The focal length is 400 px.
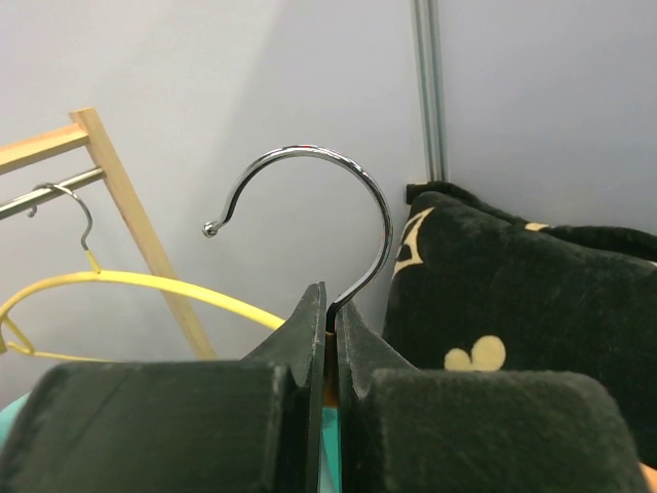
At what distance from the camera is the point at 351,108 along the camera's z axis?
2.119ft

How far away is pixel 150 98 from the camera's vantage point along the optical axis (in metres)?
0.487

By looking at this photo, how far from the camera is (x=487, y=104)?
0.643 m

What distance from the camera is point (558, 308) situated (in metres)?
0.459

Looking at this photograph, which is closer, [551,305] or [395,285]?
[551,305]

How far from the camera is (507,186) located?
0.680 metres

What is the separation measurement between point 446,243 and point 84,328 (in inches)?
20.24

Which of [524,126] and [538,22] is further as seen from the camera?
[524,126]

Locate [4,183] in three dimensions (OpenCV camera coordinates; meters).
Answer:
(-0.364, -0.074, 0.436)

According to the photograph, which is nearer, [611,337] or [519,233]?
[611,337]

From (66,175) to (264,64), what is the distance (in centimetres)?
28.7

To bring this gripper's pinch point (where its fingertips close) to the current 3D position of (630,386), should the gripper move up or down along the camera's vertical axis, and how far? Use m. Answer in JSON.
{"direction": "down", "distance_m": 0.116}

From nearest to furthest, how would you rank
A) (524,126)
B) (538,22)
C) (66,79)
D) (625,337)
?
1. (625,337)
2. (66,79)
3. (538,22)
4. (524,126)

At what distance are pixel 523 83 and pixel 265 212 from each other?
16.81 inches

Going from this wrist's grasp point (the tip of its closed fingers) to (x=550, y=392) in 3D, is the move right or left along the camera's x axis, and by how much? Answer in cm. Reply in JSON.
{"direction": "right", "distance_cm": 1.9}

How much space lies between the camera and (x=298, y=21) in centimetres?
55.6

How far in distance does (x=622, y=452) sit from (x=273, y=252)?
0.627m

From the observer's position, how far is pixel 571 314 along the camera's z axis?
447 mm

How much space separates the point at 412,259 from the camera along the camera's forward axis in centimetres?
64.5

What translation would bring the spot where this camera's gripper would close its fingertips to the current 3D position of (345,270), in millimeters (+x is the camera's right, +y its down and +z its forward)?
(20, 19, 596)

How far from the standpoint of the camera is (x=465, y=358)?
526mm

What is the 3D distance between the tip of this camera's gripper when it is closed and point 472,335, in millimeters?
425

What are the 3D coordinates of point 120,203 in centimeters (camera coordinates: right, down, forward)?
(-18.0, -3.9, 33.5)

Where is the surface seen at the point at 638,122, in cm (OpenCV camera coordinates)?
(37.7, -15.9, 49.3)

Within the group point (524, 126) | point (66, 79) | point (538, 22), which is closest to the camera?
point (66, 79)

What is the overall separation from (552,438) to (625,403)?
1.539ft

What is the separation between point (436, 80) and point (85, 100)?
532 millimetres
